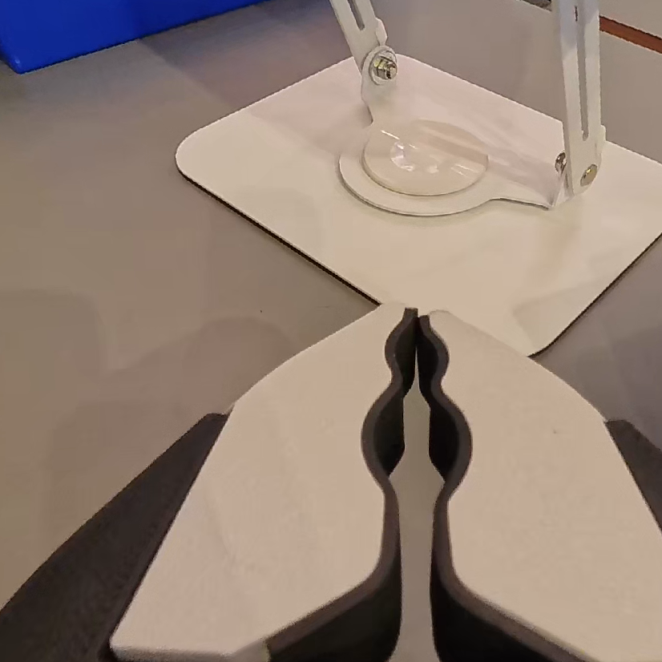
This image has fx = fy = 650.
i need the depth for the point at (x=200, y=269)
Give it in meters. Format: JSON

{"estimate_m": 0.294}

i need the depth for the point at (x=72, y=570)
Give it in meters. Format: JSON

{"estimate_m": 0.077}

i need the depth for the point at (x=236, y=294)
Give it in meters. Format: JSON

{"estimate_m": 0.281}

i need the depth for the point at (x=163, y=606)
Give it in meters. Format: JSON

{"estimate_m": 0.071}

